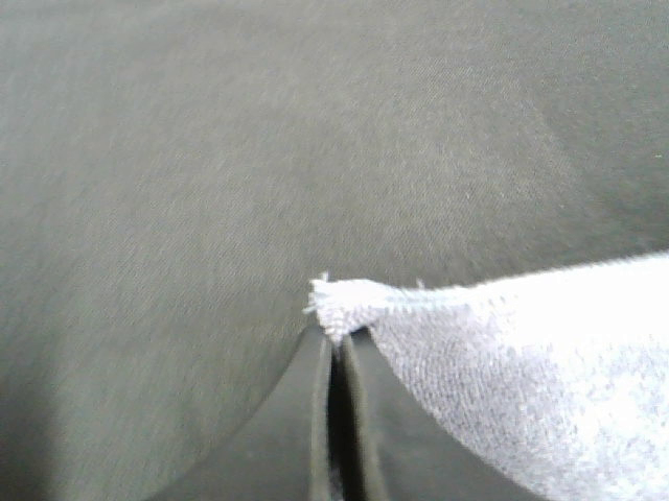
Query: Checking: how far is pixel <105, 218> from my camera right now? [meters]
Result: Its depth is about 0.294 meters.
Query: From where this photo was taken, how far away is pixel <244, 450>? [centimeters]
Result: I'd estimate 7.0 centimeters.
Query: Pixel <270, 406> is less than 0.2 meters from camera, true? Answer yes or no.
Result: Yes.
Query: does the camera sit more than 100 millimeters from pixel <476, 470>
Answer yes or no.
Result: No.
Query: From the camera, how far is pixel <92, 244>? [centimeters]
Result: Looks like 28.4 centimeters.
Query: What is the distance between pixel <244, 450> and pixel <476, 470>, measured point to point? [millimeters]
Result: It's about 30 millimeters.
